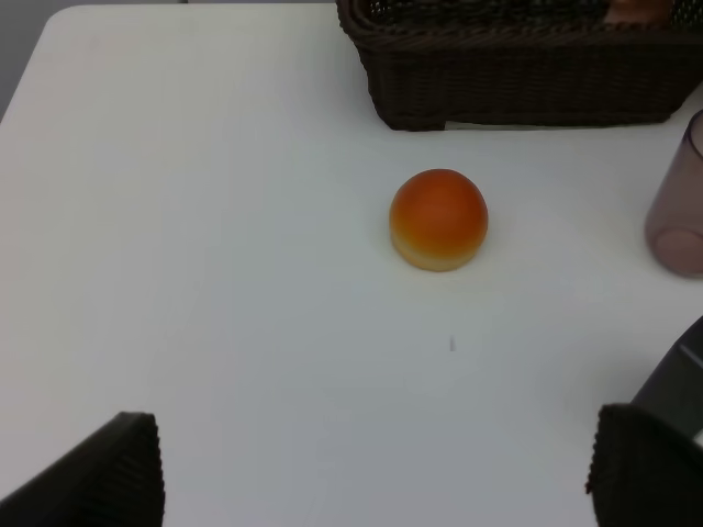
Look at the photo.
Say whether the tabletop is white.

Yes, it's white

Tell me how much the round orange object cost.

I can't tell its price from the photo.

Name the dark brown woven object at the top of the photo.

A wicker basket

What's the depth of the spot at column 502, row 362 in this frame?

16.3 in

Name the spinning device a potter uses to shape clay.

A potter's wheel

